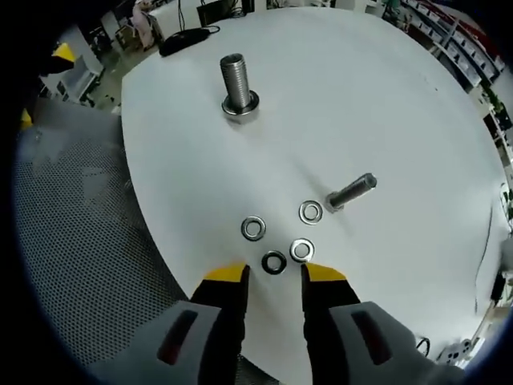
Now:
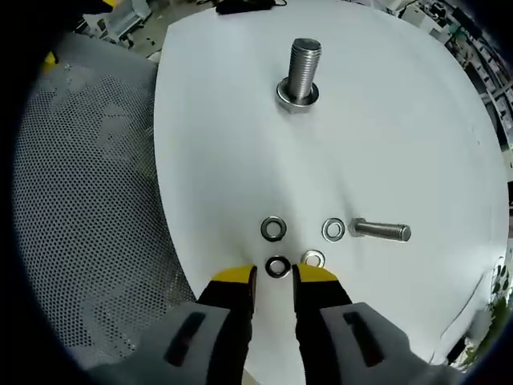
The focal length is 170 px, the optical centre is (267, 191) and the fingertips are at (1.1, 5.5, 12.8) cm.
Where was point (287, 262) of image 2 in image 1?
[282, 256]
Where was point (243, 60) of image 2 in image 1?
[190, 91]
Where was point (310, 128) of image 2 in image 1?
[261, 130]
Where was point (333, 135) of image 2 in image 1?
[283, 130]
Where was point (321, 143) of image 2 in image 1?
[273, 139]
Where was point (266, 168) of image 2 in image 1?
[231, 176]
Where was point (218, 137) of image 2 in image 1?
[184, 164]
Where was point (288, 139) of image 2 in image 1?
[243, 145]
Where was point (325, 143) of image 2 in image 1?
[278, 138]
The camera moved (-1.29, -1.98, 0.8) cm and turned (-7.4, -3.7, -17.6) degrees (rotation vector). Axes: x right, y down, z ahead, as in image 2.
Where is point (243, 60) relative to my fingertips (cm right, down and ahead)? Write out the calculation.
Match in image 1: (190, 91)
Lens distortion: too large to triangulate
Depth by eye: about 15.0 cm
Right of the camera: about -2.8 cm
Down from the camera: about -15.0 cm
From the fingertips = (right, down, depth) - fingertips = (-2.8, -15.0, 15.0) - (1.1, 5.5, 12.8) = (-3.9, -20.5, 2.2) cm
Would the fingertips close on that exact spot? no
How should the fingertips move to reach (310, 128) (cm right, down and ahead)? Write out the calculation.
Match in image 1: (261, 130)
Lens distortion: small
Corrected for the turn = (261, 130) rotated by (7.4, 3.7, 17.6) degrees = (295, 107)
Shift in y = 107 - 128 = -21 px
Pixels from centre = 107 - 191 = -84 px
Depth = (focal length * move down - pixels from centre * move ahead) / shift = (170 * (-1.98) - (-84) * 0.8) / (-21) = (-336.6 - (-67.2)) / (-21) = -269.4 / (-21) = 12.8 cm
Right of the camera: about 3.5 cm
Down from the camera: about -5.1 cm
From the fingertips = (right, down, depth) - fingertips = (3.5, -5.1, 12.8) - (1.1, 5.5, 12.8) = (2.4, -10.6, 0.0) cm
Would the fingertips close on that exact spot? no
